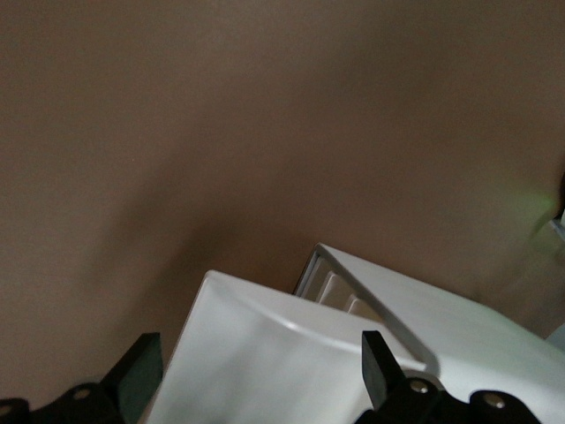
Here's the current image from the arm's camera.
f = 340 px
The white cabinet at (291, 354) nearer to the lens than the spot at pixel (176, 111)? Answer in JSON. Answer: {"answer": true}
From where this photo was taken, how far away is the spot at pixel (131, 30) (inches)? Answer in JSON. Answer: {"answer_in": 15.3}
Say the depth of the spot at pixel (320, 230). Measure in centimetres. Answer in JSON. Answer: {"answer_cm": 50.2}
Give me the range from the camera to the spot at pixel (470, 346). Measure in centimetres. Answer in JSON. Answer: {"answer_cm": 29.7}
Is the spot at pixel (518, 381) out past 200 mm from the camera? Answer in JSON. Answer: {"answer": true}
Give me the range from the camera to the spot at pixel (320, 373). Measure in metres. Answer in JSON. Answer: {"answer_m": 0.293}
